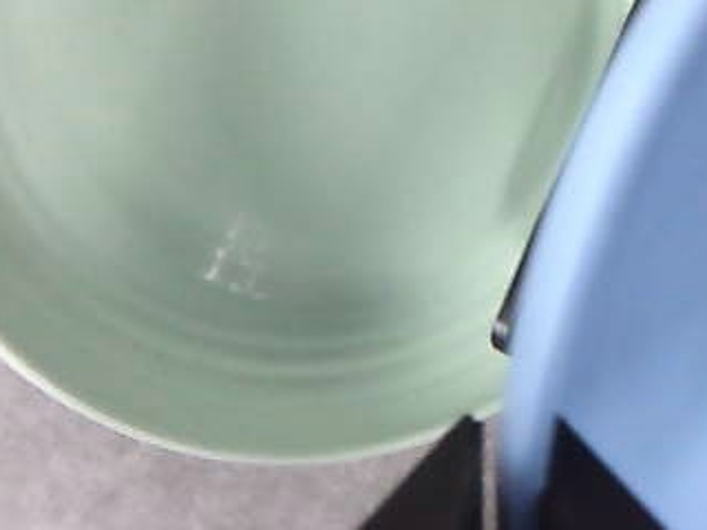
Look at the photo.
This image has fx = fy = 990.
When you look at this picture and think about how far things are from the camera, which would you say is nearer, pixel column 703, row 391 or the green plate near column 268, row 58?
pixel column 703, row 391
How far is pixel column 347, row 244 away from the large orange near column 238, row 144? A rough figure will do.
not in the image
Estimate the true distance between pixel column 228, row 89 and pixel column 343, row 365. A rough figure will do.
7 centimetres
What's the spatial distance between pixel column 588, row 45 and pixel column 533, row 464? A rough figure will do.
16 centimetres
